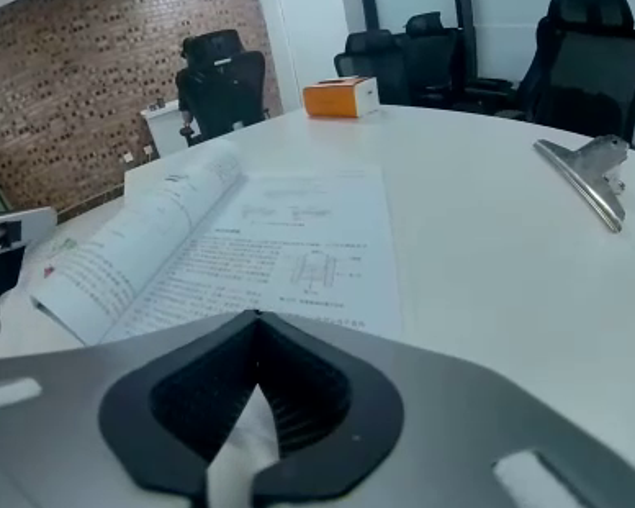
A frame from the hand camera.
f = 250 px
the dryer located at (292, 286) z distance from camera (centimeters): not in the image
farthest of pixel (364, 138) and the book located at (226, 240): pixel (364, 138)
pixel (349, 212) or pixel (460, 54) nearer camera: pixel (349, 212)
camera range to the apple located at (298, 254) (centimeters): not in this picture
